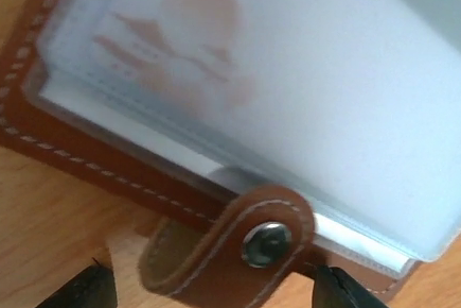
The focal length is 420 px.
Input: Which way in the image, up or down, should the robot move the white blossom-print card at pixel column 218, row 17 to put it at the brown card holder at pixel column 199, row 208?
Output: down
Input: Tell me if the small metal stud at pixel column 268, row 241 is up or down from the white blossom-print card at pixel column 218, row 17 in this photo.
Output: down
